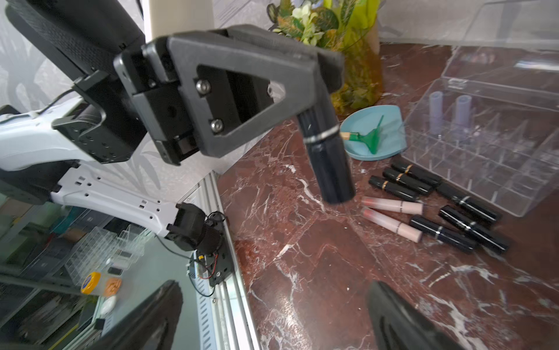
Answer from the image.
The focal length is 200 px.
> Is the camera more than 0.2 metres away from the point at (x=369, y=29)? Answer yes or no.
yes
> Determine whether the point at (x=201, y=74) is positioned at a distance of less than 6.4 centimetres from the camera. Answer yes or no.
no
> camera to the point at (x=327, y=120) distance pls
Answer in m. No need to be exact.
0.10 metres
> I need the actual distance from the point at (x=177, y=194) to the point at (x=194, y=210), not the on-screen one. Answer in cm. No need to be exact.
38 centimetres
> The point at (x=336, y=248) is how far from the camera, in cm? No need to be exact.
37 centimetres
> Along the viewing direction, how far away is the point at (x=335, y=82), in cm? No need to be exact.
10 centimetres
